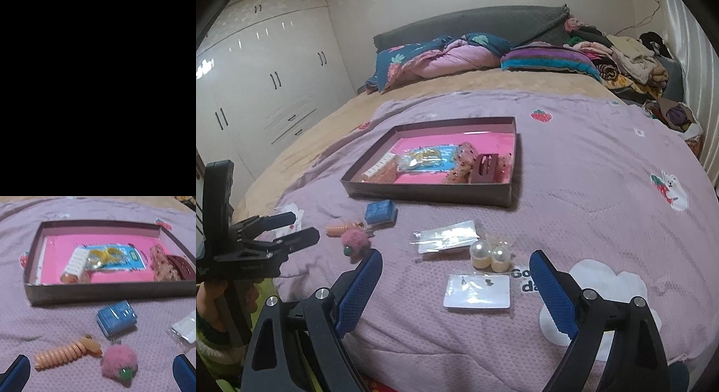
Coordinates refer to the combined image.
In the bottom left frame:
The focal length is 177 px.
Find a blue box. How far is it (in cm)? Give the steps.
Position in the image: (116, 319)
Opposite edges: (99, 325), (133, 310)
Size in pixels = sqrt((133 - 99)^2 + (325 - 310)^2) = 37 px
Physical size ≈ 4.6 cm
Distance from the camera = focal length * physical size / size in pixels = 177 * 4.6 / 37 = 22.0 cm
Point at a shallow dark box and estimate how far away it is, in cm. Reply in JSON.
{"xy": [115, 292], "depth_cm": 24.1}
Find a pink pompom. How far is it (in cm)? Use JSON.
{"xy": [120, 364], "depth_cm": 16.5}
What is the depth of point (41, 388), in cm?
16.6
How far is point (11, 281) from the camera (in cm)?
26.5
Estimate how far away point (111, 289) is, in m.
0.234
